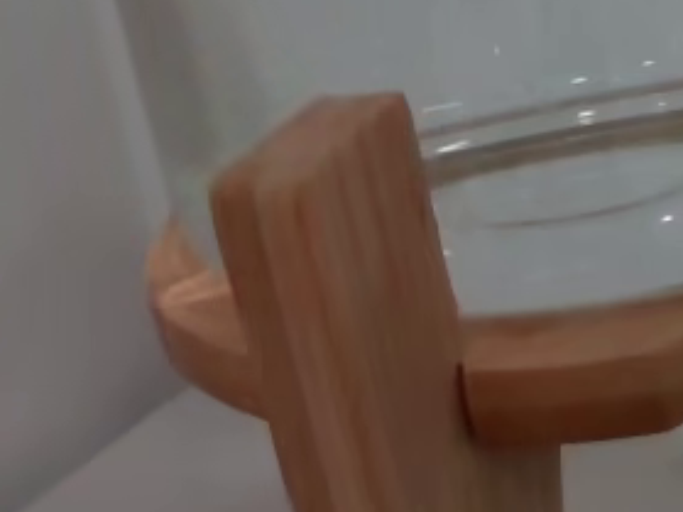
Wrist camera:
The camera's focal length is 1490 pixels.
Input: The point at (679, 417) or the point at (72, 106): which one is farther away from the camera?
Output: The point at (72, 106)
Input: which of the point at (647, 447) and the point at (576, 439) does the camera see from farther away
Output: The point at (647, 447)
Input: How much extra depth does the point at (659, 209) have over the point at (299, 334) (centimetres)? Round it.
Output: 6 centimetres
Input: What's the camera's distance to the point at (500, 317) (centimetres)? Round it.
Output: 23 centimetres
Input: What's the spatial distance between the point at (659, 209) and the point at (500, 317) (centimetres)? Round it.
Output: 4 centimetres
